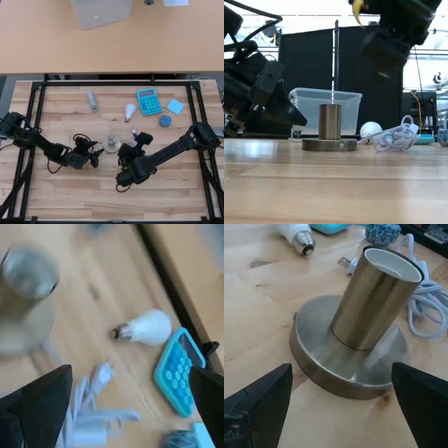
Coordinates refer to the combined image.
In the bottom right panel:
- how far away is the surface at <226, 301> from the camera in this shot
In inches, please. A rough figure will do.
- Around 6 in.
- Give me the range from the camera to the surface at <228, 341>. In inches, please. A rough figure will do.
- Around 5 in.
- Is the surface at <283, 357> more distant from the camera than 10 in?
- Nope.
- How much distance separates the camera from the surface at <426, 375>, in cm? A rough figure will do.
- Around 9 cm.
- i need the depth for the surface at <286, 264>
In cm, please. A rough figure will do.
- Around 23 cm.
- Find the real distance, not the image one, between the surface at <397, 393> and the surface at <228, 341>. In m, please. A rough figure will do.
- Around 0.11 m.
